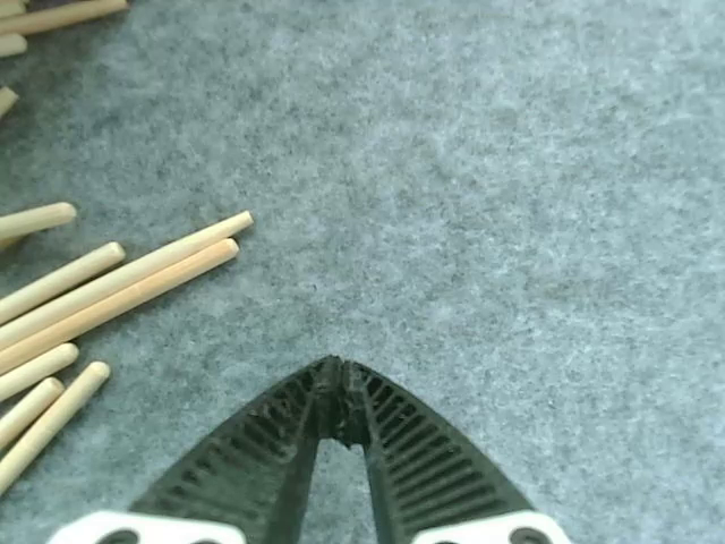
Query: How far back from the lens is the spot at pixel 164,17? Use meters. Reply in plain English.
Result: The z-distance from the camera to the spot at pixel 164,17 is 0.157 meters.
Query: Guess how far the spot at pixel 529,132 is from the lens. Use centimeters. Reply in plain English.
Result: From where the picture was taken, the spot at pixel 529,132 is about 14.9 centimeters away.
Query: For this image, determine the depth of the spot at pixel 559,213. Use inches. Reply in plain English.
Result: The z-distance from the camera to the spot at pixel 559,213 is 5.7 inches.
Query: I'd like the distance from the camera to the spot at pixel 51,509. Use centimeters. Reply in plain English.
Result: The range from the camera to the spot at pixel 51,509 is 13.2 centimeters.
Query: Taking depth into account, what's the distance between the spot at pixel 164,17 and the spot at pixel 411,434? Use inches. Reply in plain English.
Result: Taking depth into account, the spot at pixel 164,17 and the spot at pixel 411,434 are 5.6 inches apart.
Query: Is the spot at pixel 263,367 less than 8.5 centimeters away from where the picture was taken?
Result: no
